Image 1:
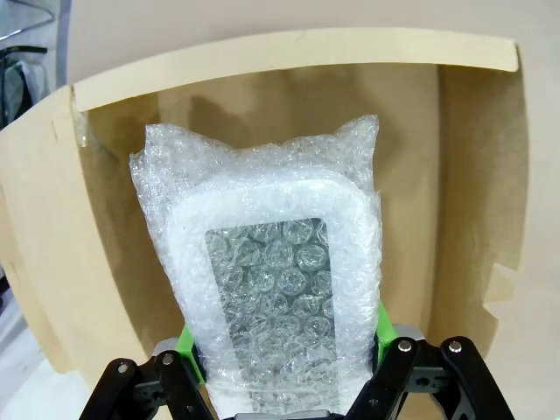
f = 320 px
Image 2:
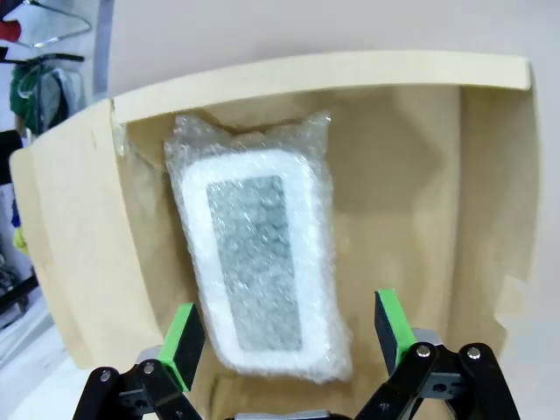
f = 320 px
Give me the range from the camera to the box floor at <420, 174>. About 19.2 centimeters.
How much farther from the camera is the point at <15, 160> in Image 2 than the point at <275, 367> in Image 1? 9.7 centimeters.
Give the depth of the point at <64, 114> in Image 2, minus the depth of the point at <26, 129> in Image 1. 89.2 centimeters.
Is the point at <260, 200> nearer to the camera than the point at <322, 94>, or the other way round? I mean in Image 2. The point at <260, 200>.
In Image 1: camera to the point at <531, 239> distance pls About 20.5 centimeters.
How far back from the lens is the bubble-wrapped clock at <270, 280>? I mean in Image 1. About 10.2 centimeters.
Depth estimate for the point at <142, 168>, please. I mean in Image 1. About 10.3 centimeters.
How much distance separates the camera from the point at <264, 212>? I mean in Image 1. About 9.5 centimeters.
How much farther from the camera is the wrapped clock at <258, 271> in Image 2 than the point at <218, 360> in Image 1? 5.5 centimeters.
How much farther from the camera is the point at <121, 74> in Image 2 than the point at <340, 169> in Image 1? 10.4 centimeters.
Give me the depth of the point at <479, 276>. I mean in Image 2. About 16.8 centimeters.
